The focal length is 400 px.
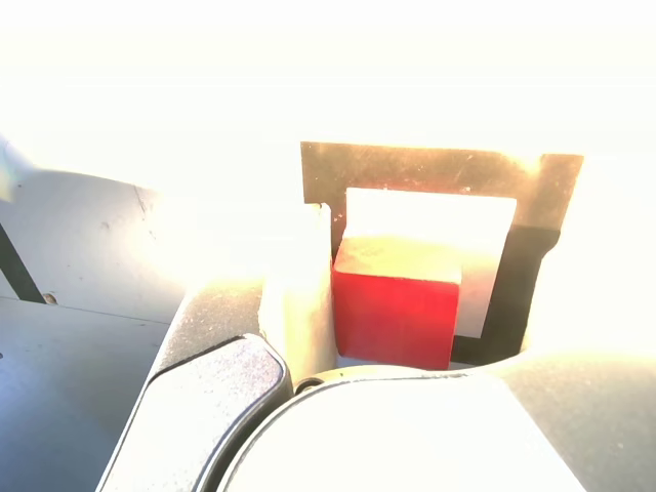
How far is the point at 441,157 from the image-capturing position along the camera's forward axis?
13.9 cm

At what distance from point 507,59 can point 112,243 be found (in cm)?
18.9

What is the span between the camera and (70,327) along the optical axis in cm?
25.2

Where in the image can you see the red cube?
[397, 306]

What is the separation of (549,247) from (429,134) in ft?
0.207

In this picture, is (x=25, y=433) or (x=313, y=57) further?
(x=25, y=433)

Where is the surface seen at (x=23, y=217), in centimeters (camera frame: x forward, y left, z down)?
(20.5, 15.7, -1.5)

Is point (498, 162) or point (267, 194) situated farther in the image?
point (267, 194)

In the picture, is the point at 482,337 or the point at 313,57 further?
the point at 482,337

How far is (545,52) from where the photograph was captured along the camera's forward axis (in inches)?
4.55

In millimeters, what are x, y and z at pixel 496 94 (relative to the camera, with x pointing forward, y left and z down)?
(125, -54, -48)

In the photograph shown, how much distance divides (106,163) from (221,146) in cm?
5.8

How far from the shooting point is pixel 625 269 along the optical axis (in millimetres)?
146

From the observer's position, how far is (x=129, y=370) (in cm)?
26.2

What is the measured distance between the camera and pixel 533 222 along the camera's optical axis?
0.475 ft

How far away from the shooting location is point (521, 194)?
0.140 m

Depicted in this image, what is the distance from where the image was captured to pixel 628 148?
0.408ft

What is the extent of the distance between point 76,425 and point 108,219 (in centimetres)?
23.7
